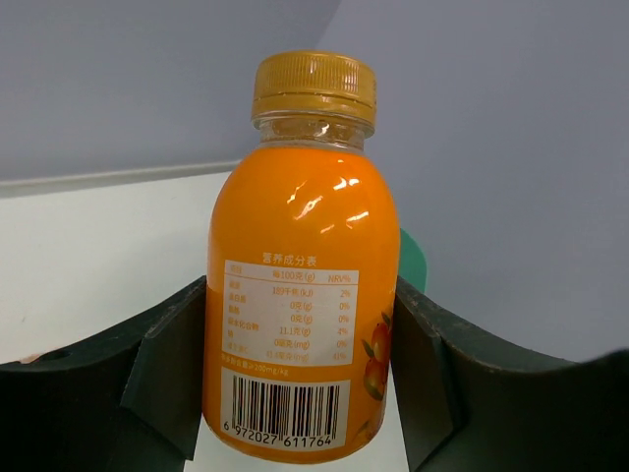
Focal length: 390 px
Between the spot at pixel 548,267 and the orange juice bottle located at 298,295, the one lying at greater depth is the spot at pixel 548,267.
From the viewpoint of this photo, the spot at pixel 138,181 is 69 centimetres away.
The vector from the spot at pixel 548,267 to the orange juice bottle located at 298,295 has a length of 54 centimetres.
